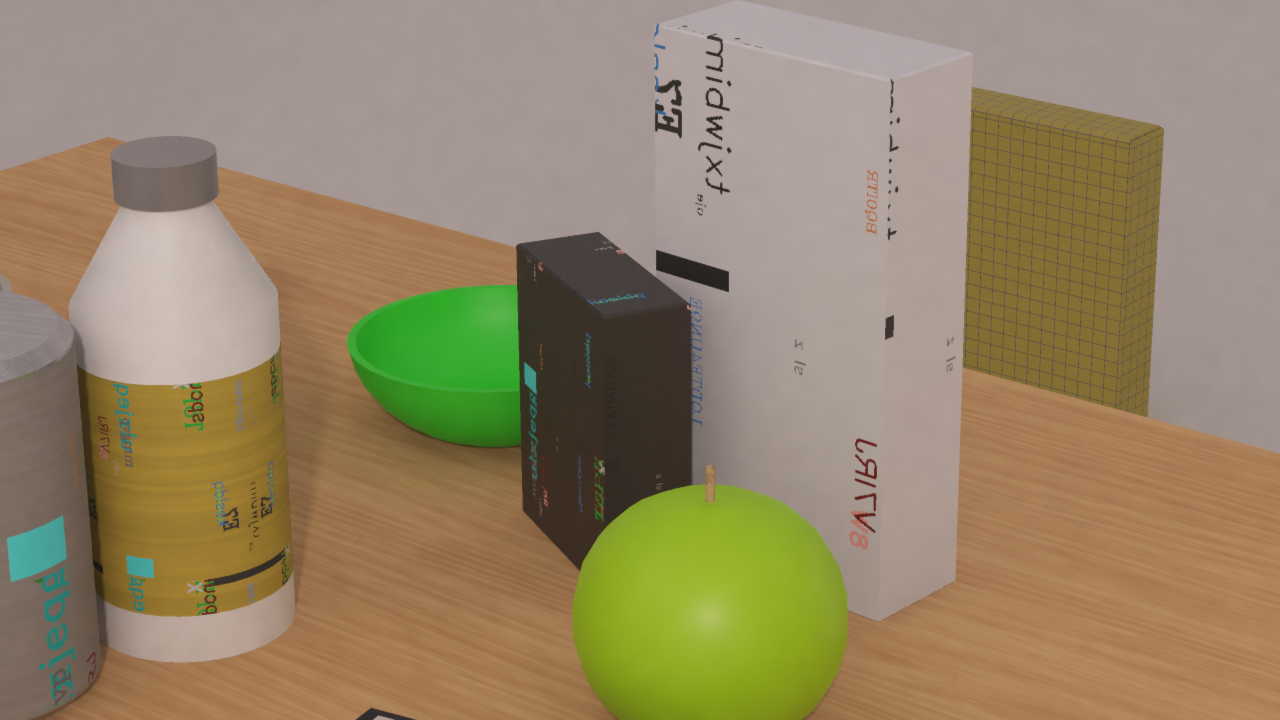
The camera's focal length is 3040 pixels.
Straight-line distance, the bottle @ [182, 418] to the box @ [598, 387]: 12.5 centimeters.
From where the picture was taken, the surface at [293, 346] is about 113.1 centimeters away.
The distance from the surface at [595, 5] to the surface at [293, 346] is 308.6 centimeters.
The distance from the camera to the box @ [598, 387] comes out to 90.7 centimeters.
The distance between the lens and the surface at [595, 5] is 417.9 centimeters.
As the crow flies, the surface at [873, 598] to the surface at [947, 558] is 3.4 centimeters.
